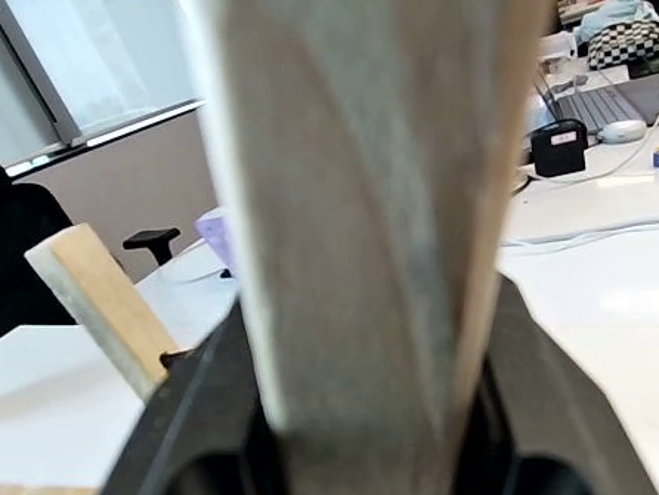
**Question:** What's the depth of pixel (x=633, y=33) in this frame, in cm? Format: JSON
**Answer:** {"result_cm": 114.6}

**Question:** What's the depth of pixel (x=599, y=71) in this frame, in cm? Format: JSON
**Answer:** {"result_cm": 117.8}

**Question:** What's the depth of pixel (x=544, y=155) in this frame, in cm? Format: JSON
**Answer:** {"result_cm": 66.9}

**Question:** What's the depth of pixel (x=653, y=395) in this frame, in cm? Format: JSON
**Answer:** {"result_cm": 29.7}

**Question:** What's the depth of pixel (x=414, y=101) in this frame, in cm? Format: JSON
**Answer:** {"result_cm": 4.3}

